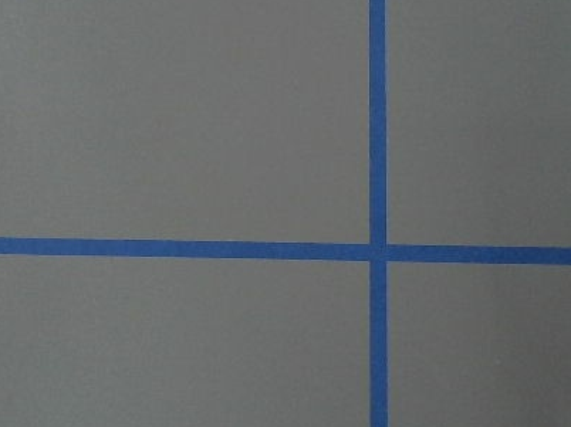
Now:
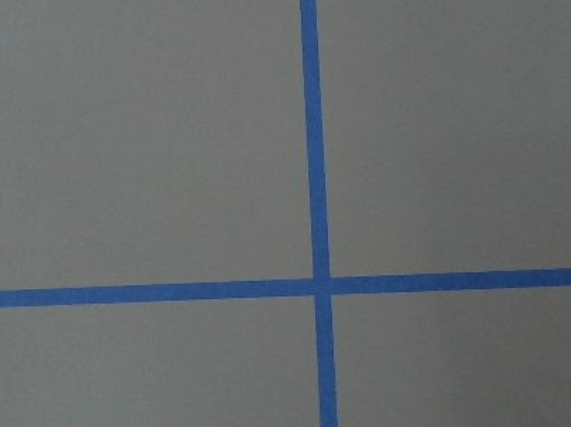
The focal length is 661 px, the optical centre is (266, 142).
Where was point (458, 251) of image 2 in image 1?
[515, 225]
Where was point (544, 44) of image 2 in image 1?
out of view
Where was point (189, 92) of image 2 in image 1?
[253, 53]
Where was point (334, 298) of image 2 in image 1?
[389, 265]
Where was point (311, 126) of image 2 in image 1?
[375, 93]
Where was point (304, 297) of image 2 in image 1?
[360, 262]
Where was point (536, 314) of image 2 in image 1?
out of view
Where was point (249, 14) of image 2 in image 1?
out of view
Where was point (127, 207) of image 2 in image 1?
[185, 163]
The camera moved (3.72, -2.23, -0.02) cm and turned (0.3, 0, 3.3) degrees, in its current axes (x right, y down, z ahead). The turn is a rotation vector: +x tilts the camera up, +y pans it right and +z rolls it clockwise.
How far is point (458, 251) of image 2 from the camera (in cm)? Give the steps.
Same point in image 1: (515, 225)
Lens distortion: small
Without the rotation = (515, 225) rotated by (-0.3, 0, -3.3) degrees = (520, 214)
Shift in x = 520 - 458 = 62 px
Pixels from centre = 520 - 266 = 254 px
Depth = (focal length * move right - pixels from centre * move ahead) / shift = (661 * 3.72 - 254 * (-0.02)) / 62 = (2458.92 - (-5.08)) / 62 = 2464 / 62 = 39.7 cm
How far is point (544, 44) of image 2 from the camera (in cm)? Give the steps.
Same point in image 1: out of view, so can't triangulate
Estimated depth: about 40.2 cm
